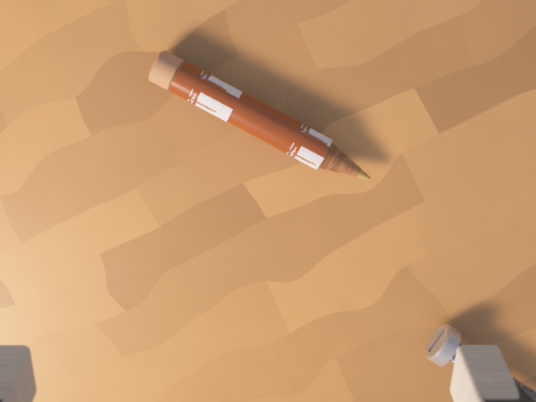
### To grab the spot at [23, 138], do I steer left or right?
left

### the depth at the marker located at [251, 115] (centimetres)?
roughly 38.3 centimeters

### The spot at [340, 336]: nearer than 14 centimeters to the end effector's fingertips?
no

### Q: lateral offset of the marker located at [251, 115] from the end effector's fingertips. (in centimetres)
right 0.3 centimeters

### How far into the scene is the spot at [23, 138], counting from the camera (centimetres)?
roughly 41.3 centimeters

